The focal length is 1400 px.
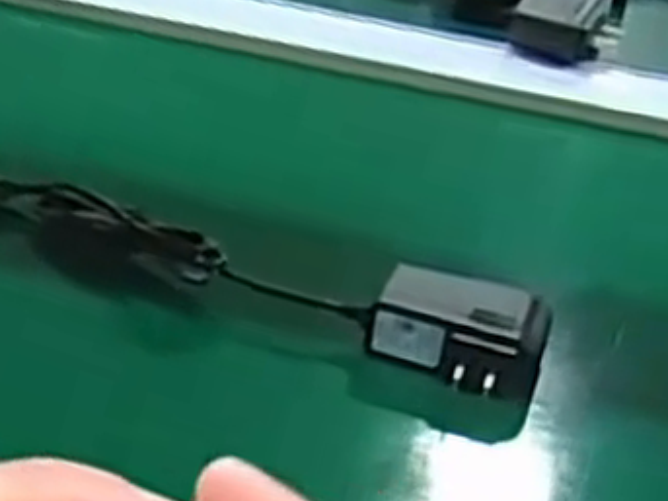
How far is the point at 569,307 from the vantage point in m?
0.880

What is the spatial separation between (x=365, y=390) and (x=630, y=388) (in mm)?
300

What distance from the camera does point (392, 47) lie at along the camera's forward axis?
0.861 meters

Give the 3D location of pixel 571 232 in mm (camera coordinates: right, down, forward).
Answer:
(148, -11, 886)

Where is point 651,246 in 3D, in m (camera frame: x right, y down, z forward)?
(0.190, -0.002, 0.856)

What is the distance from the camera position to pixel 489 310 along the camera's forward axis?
1.939ft

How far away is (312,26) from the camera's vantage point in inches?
34.19

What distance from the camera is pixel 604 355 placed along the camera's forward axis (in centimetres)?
86.5

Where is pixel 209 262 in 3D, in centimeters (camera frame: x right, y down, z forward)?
(-5.5, 0.5, 61.3)

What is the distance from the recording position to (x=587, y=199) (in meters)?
0.882

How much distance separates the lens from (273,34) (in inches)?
34.38

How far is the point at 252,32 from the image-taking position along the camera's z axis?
87.5 centimetres

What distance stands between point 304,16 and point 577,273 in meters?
0.232

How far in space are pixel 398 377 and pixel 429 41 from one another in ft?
1.020

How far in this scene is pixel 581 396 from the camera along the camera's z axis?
867 millimetres

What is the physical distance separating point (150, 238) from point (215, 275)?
1.31 inches
